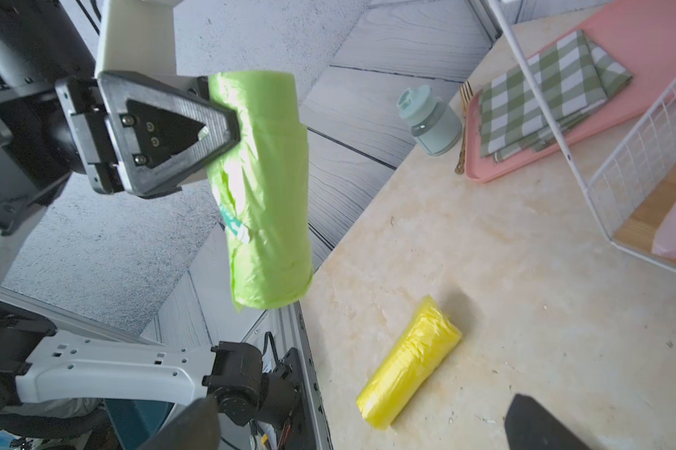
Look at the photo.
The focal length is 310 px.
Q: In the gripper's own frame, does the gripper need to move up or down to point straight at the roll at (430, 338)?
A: The gripper should go down.
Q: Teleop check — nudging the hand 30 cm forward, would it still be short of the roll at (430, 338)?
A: no
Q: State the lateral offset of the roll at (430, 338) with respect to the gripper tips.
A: 2.7 in to the right, roughly.
